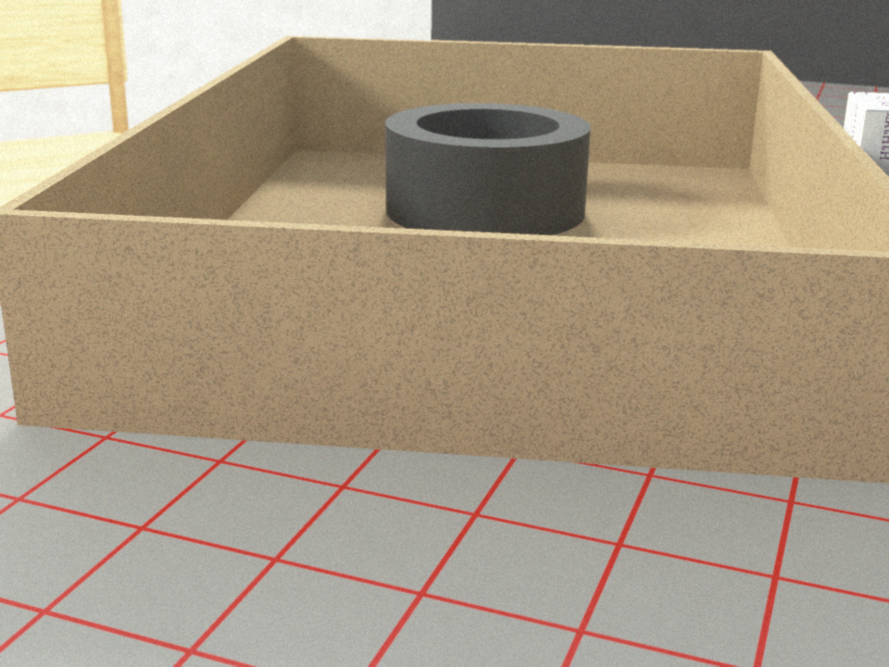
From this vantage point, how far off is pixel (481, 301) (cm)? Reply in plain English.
Maybe 36.6 cm.
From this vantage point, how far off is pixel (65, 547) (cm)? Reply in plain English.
Maybe 33.2 cm.
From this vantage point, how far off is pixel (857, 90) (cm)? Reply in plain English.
Maybe 100.8 cm.
